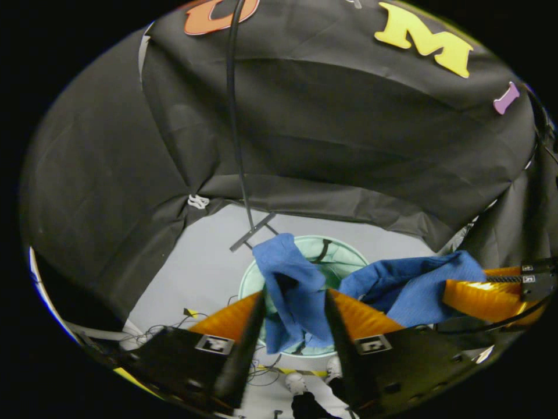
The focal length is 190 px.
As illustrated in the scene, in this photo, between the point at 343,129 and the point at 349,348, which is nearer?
the point at 349,348

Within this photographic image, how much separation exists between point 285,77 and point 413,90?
1.202ft

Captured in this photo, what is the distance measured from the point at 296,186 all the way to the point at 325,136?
1.131 ft

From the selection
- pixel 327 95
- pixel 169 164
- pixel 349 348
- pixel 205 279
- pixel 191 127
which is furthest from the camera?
pixel 205 279

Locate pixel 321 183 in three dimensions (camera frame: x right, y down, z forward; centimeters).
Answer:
(18.7, -13.5, 80.8)

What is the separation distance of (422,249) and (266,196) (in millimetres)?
913

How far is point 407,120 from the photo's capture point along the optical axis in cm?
40.0

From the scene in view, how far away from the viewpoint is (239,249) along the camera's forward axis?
946mm

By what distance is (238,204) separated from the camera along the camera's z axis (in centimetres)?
108.3

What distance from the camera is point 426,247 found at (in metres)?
0.766

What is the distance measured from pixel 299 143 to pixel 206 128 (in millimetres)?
385

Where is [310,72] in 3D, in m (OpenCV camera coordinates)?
(0.072, -0.426, 0.370)

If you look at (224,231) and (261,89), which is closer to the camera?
(261,89)

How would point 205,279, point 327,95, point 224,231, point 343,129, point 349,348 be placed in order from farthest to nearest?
point 224,231
point 205,279
point 343,129
point 327,95
point 349,348

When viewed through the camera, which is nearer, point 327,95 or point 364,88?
point 364,88

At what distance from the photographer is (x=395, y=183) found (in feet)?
2.110

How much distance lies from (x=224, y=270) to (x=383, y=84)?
1.089 meters

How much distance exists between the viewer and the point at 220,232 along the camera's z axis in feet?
3.303

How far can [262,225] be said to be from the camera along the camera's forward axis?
1001mm

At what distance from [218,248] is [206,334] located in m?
0.944

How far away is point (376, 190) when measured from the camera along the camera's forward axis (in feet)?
2.350

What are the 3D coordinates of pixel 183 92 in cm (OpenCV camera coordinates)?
(-36.2, -47.8, 47.7)

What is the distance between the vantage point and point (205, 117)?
0.596 meters
